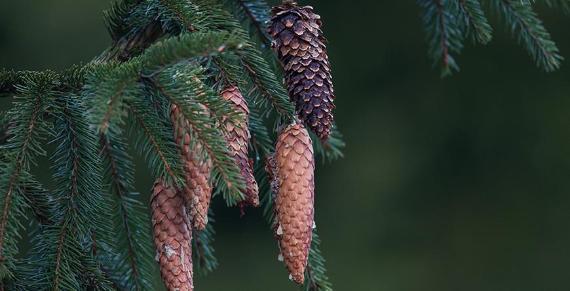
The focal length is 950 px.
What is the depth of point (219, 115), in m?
0.674
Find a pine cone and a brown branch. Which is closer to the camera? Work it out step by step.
Pine cone: at (293, 198), depth ≈ 72.8 cm
Brown branch: at (133, 43), depth ≈ 89.1 cm
Compare the depths: 72.8 < 89.1
Closer to the camera: pine cone
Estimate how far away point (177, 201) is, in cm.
72.8
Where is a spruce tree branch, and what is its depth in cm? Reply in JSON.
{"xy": [206, 145], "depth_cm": 66.0}
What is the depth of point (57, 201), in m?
0.785
